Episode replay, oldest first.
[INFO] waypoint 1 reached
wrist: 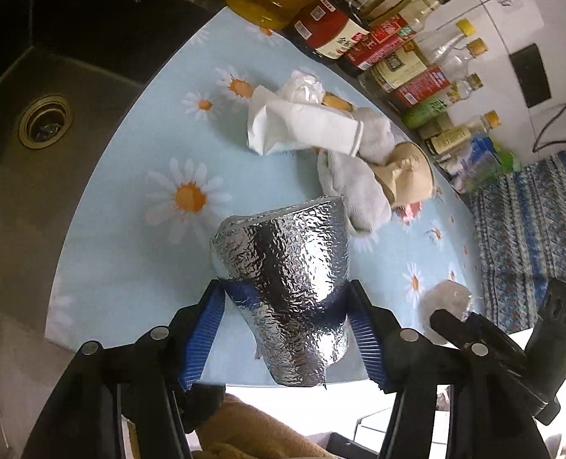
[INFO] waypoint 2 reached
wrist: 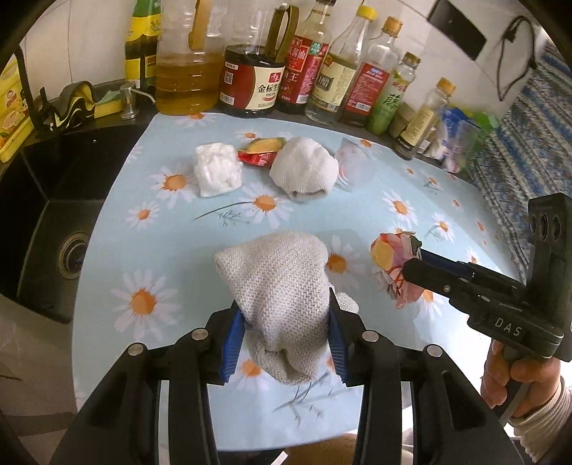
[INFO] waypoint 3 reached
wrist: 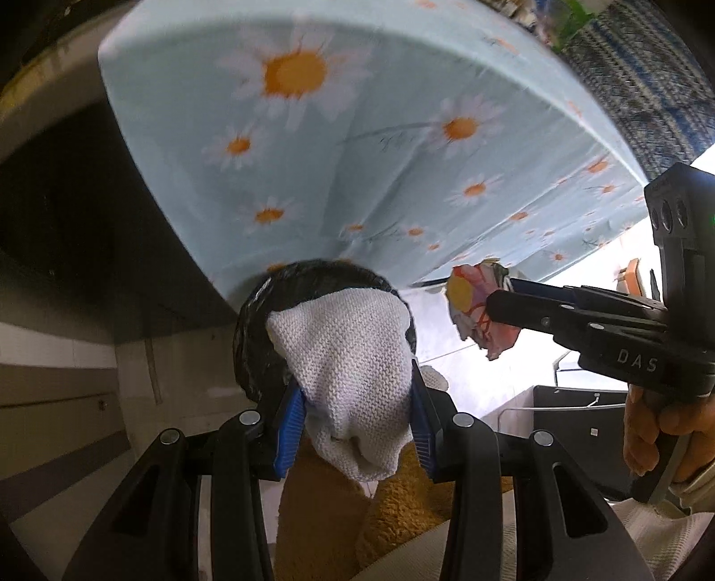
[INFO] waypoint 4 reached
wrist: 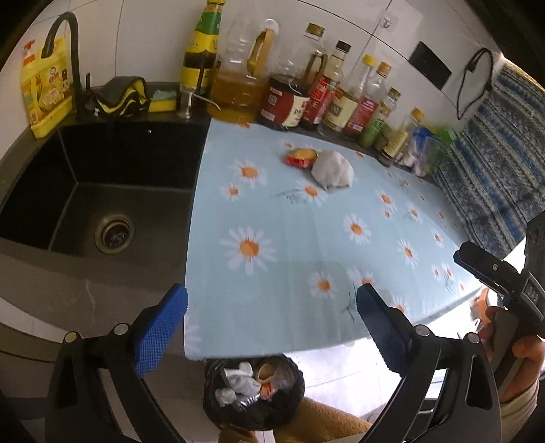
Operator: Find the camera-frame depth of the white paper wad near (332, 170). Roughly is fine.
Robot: 33 centimetres
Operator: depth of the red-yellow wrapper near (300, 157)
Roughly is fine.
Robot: 36 centimetres
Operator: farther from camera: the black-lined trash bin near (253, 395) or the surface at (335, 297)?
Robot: The black-lined trash bin near (253, 395)
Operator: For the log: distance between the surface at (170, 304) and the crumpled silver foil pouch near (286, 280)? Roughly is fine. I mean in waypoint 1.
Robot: 9 centimetres
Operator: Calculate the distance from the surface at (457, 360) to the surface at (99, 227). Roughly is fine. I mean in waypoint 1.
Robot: 19 centimetres
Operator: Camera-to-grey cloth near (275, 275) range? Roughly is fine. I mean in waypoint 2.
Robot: 10 centimetres
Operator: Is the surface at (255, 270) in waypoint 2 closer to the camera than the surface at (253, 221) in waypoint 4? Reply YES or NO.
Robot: YES
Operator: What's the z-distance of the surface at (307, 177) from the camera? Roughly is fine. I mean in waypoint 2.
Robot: 22 centimetres
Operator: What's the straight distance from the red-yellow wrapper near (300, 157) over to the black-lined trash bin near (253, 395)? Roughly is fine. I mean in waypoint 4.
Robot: 60 centimetres
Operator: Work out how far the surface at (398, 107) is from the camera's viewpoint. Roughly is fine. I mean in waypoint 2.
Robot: 38 centimetres
